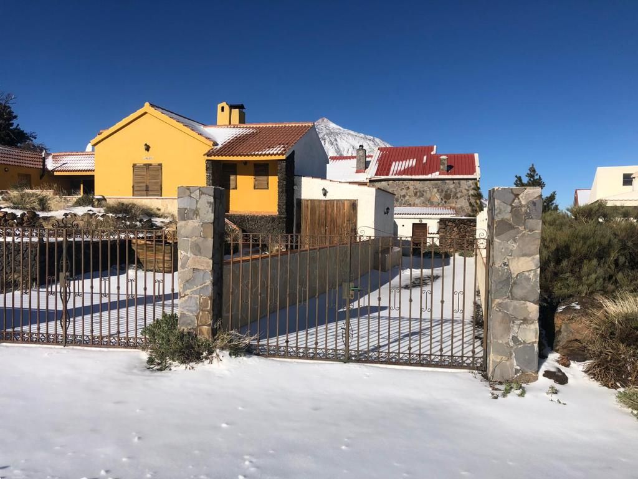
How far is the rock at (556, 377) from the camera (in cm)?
572.7
